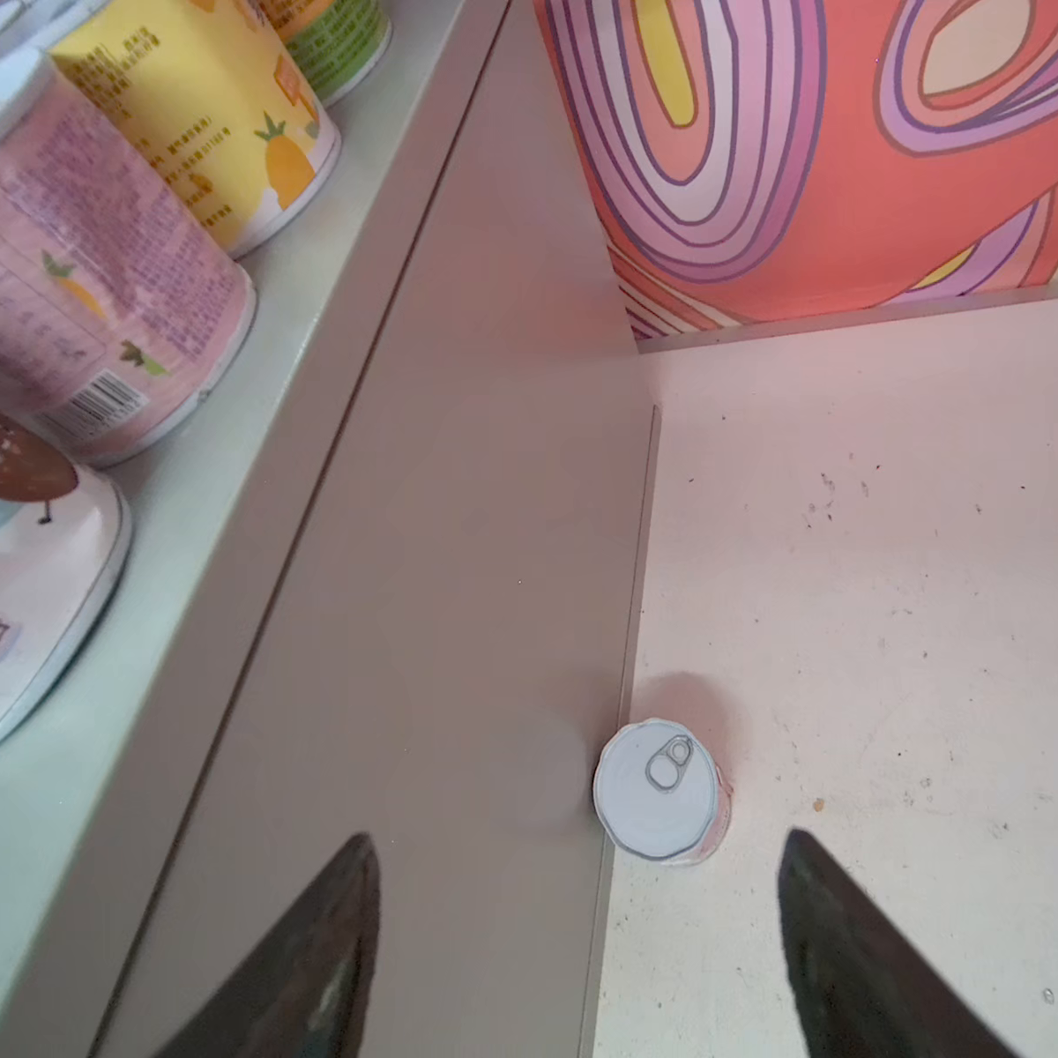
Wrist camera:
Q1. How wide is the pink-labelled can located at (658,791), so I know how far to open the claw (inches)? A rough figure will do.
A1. 3 inches

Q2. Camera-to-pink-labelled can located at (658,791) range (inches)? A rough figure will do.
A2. 14 inches

